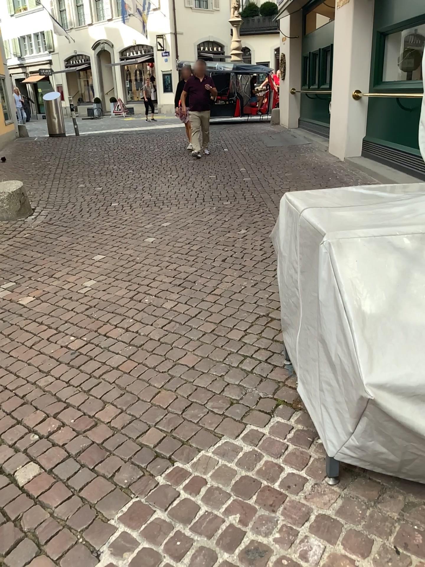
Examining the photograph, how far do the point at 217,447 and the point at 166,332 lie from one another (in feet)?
3.45

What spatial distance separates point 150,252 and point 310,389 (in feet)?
8.53

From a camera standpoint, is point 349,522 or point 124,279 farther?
point 124,279

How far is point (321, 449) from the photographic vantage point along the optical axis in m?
1.86

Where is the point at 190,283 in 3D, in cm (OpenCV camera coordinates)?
(-16, 5, 350)

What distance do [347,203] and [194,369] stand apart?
1.25 m

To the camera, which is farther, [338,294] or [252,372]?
[252,372]

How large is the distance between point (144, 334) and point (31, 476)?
1.12 meters

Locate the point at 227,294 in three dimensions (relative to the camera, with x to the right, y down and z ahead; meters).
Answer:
(0.11, 0.12, 3.28)

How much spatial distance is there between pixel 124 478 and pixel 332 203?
1.32 m

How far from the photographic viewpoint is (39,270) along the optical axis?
417 centimetres

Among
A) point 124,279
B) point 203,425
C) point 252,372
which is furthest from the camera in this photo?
point 124,279

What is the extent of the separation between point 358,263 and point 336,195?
38 centimetres

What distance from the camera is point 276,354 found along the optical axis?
99.7 inches

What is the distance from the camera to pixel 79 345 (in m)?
2.87

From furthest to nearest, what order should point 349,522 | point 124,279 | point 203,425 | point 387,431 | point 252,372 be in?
point 124,279, point 252,372, point 203,425, point 349,522, point 387,431

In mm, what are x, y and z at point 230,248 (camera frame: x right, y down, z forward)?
(162, -254, 4090)

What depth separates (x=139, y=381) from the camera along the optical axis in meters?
2.46

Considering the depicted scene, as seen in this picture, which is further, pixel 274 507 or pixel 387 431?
pixel 274 507

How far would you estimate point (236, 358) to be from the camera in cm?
254

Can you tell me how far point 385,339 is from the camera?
132cm

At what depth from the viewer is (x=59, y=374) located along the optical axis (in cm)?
261

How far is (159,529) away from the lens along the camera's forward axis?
63.6 inches
